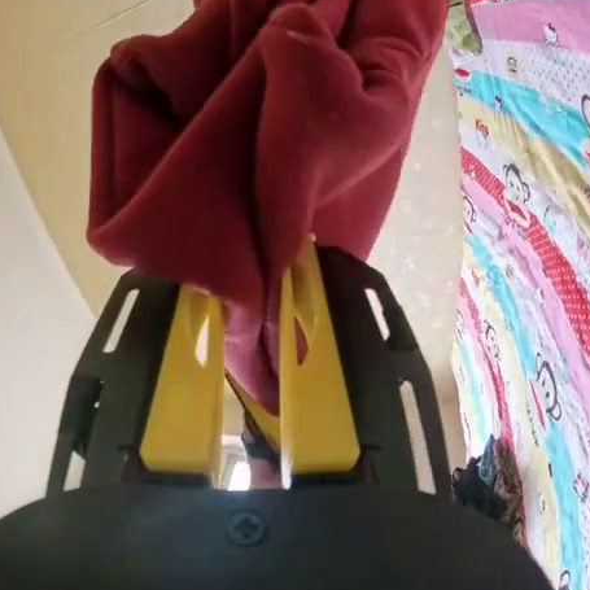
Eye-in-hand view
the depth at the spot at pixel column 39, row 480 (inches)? about 74.5 inches
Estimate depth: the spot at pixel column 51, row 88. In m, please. about 1.369 meters
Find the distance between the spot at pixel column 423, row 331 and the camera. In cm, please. about 195.8 centimeters
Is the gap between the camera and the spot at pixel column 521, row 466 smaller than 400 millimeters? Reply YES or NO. NO
